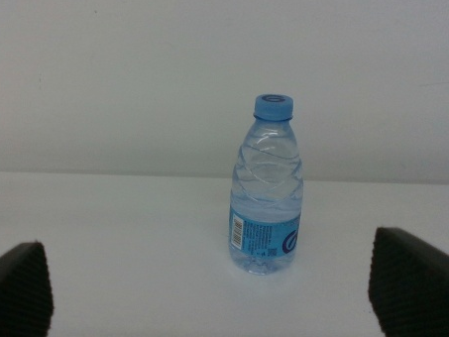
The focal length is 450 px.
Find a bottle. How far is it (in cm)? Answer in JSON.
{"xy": [267, 191], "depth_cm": 37.0}
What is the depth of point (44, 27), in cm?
59.0
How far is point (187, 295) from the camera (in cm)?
40.8
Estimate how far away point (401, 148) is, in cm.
64.4
